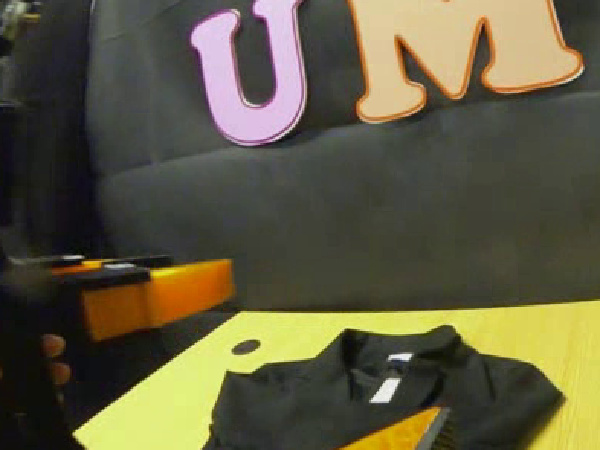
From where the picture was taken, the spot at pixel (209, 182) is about 1013 mm away.
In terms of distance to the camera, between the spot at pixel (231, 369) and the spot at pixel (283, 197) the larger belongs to the spot at pixel (283, 197).
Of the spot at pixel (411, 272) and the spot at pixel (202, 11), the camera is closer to the spot at pixel (411, 272).
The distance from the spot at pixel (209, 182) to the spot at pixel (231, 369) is 419 mm.
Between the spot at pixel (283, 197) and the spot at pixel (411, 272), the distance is 280 mm.
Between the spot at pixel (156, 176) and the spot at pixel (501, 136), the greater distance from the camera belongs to the spot at pixel (156, 176).
